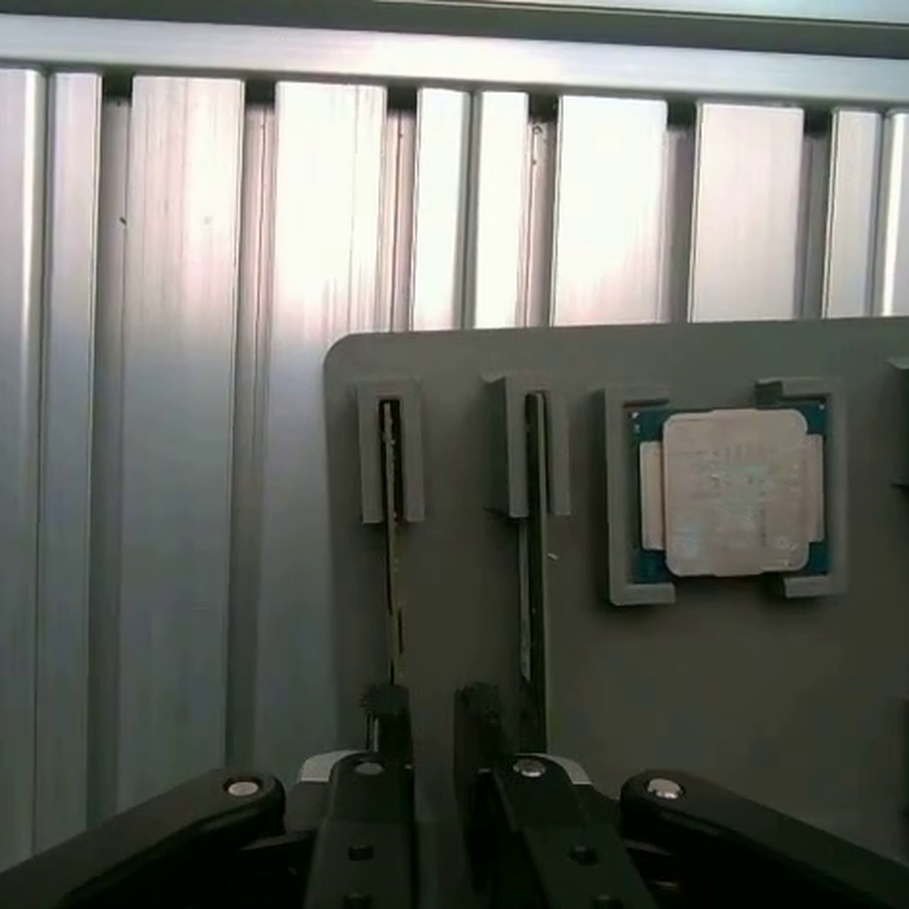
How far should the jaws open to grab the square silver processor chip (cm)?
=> 4.0
